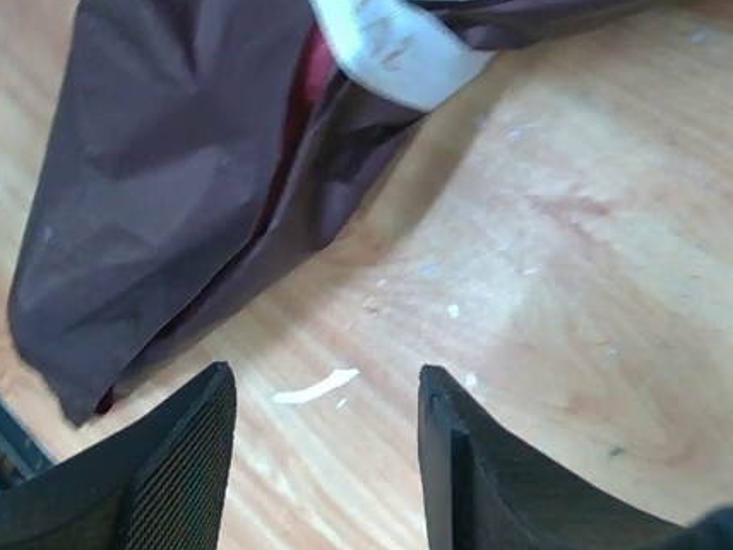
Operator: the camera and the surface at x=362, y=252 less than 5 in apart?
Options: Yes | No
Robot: No
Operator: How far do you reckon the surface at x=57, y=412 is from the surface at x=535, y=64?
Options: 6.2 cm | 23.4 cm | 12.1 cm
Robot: 23.4 cm
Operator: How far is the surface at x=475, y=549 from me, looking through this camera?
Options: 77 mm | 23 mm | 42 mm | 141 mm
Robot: 77 mm
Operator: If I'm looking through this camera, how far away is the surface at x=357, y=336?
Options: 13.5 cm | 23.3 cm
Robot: 23.3 cm
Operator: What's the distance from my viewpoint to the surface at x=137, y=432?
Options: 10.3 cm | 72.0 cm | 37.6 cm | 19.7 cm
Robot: 10.3 cm
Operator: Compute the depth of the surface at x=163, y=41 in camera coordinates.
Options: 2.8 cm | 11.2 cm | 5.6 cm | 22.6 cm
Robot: 22.6 cm
